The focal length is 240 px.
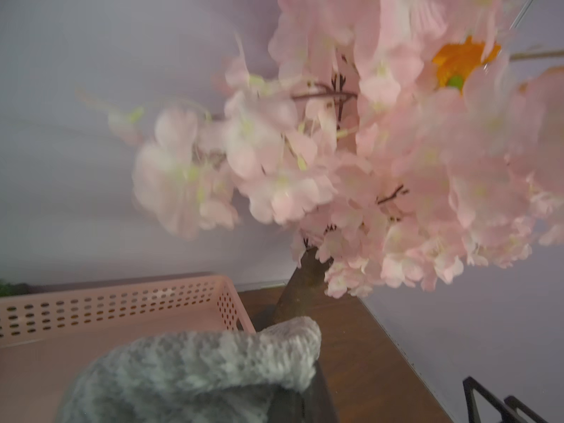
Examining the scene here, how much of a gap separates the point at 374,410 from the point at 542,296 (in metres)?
0.422

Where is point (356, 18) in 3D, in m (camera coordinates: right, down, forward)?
(0.042, -0.100, 0.134)

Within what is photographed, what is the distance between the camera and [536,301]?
456 mm

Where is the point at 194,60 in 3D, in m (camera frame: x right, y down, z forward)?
(-0.109, -0.178, 0.320)

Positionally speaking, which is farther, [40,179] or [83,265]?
[83,265]

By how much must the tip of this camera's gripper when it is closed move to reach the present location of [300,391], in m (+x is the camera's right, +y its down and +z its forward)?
(-0.002, -0.005, -0.024)

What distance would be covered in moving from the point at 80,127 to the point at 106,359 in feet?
1.106

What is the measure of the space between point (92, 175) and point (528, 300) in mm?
837

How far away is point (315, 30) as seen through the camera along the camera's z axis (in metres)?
0.156

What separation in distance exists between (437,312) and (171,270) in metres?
0.680

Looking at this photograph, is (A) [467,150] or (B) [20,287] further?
(B) [20,287]

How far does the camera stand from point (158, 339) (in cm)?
7.5

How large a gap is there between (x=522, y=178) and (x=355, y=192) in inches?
3.79

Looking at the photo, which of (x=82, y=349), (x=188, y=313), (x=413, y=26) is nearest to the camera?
(x=413, y=26)

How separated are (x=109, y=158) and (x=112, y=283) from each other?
0.233 metres

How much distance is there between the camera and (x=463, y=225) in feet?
0.460

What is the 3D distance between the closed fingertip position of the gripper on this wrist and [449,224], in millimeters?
137

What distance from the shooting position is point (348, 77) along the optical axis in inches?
6.36

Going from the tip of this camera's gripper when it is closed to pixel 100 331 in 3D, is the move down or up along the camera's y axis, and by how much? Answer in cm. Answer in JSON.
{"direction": "down", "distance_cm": 13.0}

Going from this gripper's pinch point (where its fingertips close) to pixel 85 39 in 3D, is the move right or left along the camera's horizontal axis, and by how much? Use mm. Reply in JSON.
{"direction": "left", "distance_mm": 210}

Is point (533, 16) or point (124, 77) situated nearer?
point (124, 77)

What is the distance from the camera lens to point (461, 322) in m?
0.561

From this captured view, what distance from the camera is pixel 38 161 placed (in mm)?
318

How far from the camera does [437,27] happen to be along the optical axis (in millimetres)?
132

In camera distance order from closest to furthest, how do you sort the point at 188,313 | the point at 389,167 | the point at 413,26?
the point at 413,26
the point at 389,167
the point at 188,313

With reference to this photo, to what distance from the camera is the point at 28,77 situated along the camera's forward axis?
0.899 feet

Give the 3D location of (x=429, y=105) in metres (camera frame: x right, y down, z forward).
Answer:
(0.088, -0.058, 0.137)
